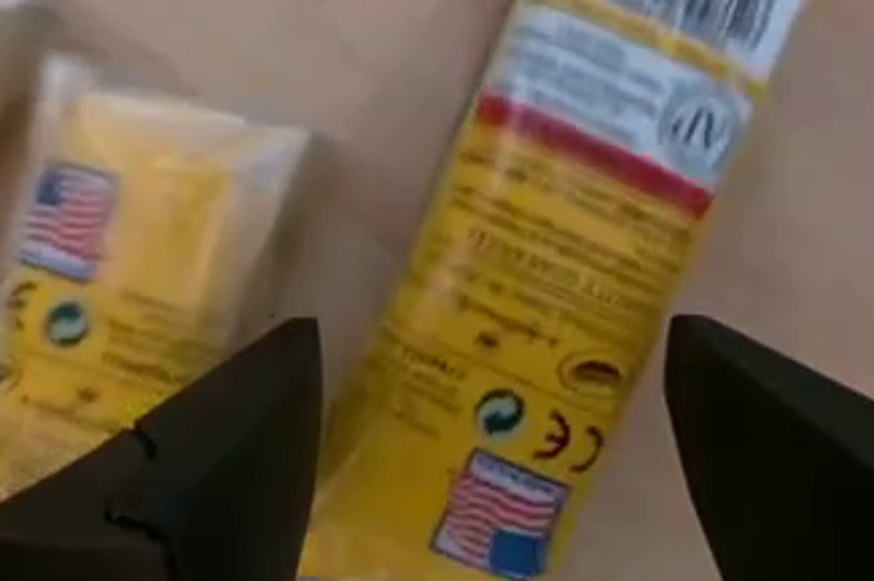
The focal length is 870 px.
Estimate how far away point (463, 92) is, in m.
0.124
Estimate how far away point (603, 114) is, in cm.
9.9
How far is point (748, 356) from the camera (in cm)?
9.0
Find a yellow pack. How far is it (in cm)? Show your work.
Position in the image: (477, 410)
Endpoints: (426, 221), (660, 323)
Size in pixels = √((660 − 426)² + (323 − 221)²) = 255 px
Actual size ≈ 3.0 cm
Distance = focal length × actual size / size in pixels = 870 × 3.0 / 255 = 10.2 cm
